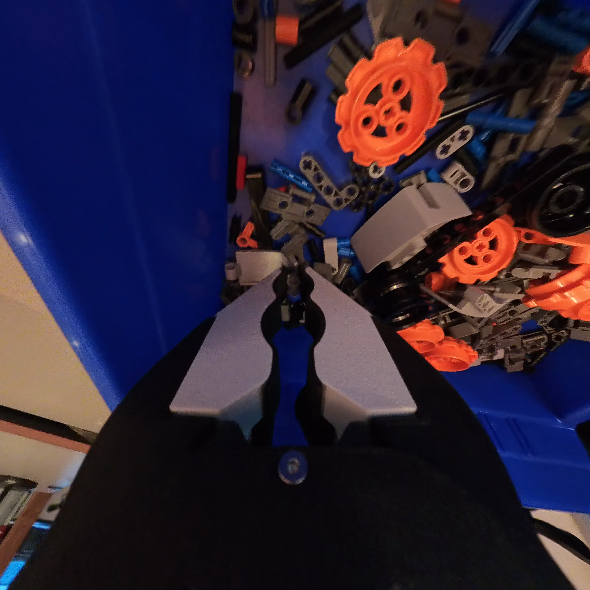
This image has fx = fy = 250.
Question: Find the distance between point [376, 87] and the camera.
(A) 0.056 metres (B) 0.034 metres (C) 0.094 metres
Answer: (C) 0.094 metres

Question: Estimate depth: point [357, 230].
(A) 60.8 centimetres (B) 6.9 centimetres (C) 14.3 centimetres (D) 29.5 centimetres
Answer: (C) 14.3 centimetres

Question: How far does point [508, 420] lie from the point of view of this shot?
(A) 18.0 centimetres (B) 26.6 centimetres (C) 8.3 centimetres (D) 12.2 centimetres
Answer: (A) 18.0 centimetres

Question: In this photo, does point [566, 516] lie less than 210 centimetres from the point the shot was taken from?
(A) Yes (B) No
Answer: (A) Yes

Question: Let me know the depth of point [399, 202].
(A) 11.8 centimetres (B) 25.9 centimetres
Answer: (A) 11.8 centimetres

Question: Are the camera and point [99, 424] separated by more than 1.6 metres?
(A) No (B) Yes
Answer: (A) No

